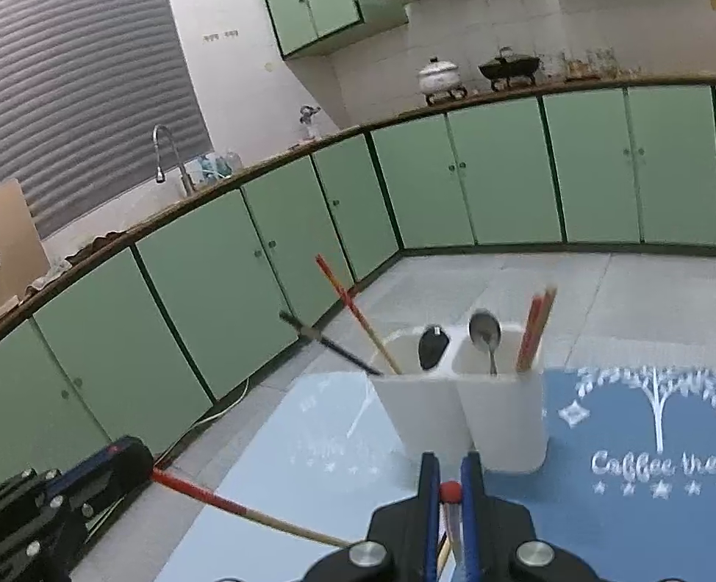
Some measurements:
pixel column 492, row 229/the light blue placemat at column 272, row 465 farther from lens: pixel column 492, row 229
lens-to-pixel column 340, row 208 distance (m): 2.17
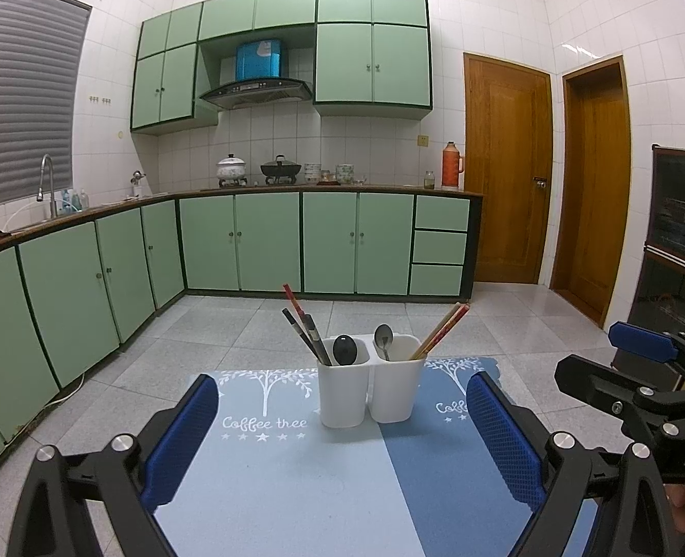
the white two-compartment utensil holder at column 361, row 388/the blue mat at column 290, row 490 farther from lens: white two-compartment utensil holder
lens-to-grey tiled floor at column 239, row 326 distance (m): 1.81
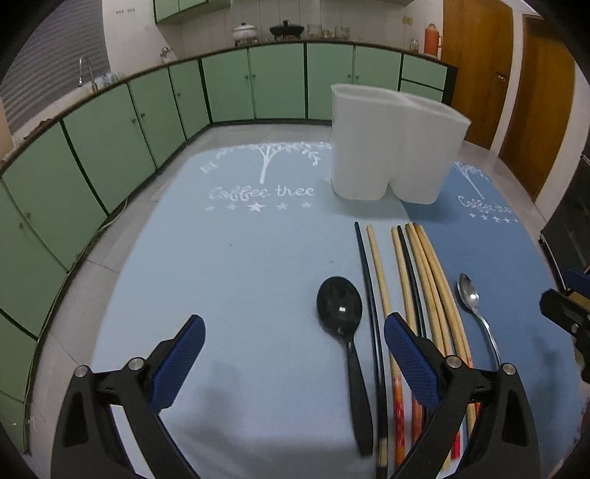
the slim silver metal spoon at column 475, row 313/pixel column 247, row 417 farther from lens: slim silver metal spoon at column 475, row 313
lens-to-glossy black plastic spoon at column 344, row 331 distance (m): 0.15
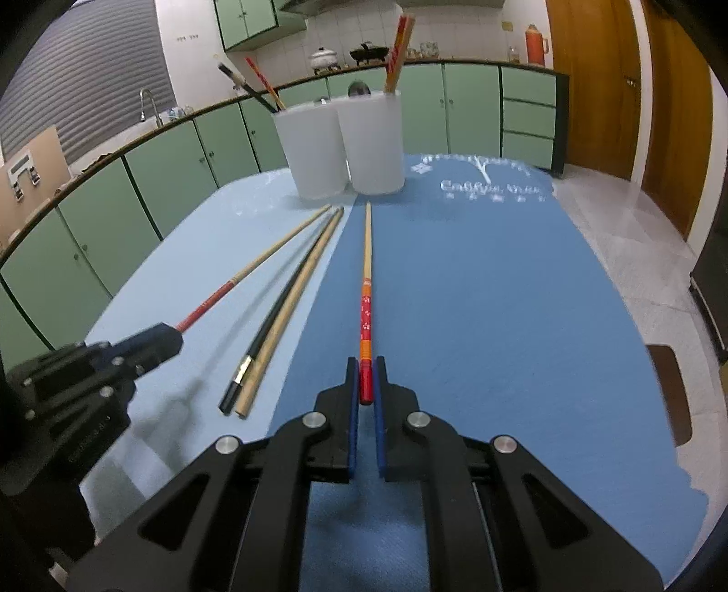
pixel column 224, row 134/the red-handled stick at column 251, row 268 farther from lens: pixel column 224, row 134
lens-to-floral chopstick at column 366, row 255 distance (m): 0.22
